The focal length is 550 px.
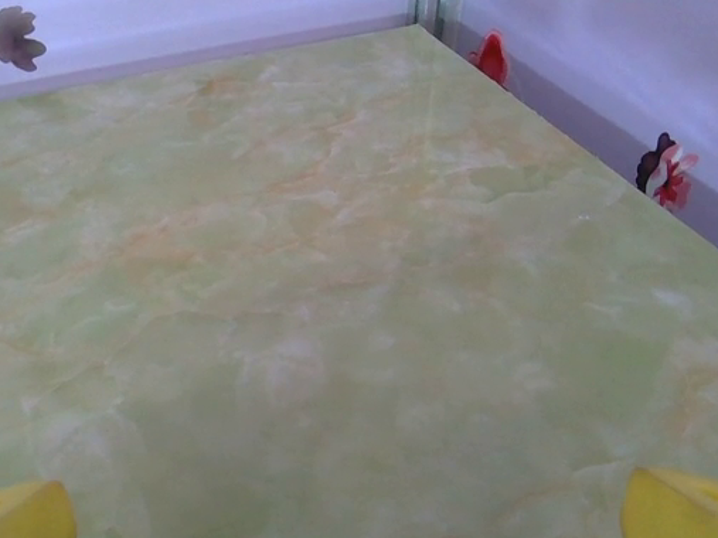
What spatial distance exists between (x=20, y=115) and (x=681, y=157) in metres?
0.40

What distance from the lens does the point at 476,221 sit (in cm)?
26.8

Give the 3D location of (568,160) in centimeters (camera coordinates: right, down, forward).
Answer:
(11.4, -5.9, 30.8)

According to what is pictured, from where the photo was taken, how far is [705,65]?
292mm

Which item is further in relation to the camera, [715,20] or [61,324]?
[715,20]

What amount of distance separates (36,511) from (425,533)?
11.5 cm

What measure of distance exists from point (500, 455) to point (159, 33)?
38.0 centimetres

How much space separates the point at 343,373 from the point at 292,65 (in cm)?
26.4

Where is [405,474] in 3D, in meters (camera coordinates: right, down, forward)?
(0.015, 0.066, 0.175)

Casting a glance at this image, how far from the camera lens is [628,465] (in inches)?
7.08

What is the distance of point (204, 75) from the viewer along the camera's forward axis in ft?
1.24

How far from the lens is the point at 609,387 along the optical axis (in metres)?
0.20

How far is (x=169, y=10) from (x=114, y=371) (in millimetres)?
306

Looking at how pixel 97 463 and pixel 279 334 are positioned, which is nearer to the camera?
pixel 97 463

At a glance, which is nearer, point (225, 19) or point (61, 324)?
point (61, 324)

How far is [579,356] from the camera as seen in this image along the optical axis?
211 millimetres

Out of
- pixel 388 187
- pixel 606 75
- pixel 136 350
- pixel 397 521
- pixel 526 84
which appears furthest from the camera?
pixel 526 84

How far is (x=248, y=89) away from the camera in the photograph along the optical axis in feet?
1.19

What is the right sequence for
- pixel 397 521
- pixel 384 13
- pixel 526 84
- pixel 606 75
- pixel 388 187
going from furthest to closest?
pixel 384 13, pixel 526 84, pixel 606 75, pixel 388 187, pixel 397 521

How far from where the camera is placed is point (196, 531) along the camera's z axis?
16.0 cm

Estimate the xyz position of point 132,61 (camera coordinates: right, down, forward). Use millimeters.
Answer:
(-170, -155, 409)

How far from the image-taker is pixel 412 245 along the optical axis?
25.6 centimetres

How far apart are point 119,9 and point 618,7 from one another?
0.33 meters
